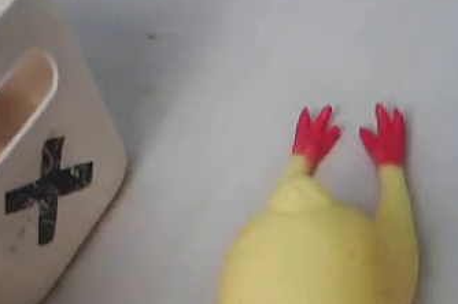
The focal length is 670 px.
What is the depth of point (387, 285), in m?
0.285
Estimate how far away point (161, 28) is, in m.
0.496
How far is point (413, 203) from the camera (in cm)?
36.2
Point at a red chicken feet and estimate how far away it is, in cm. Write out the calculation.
Position in the image: (384, 145)
Edge pixels: (359, 134), (405, 134)
Apparent size = 405 - 359 = 46 px
Real size ≈ 2.6 cm
Distance = focal length × real size / apparent size = 670 × 2.6 / 46 = 37.9 cm
